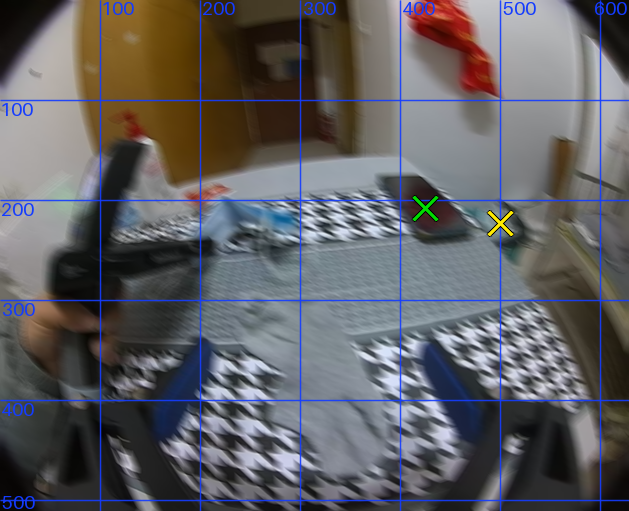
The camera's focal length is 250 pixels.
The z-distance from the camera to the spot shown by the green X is 0.287 m.
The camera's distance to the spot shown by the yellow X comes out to 1.175 m.
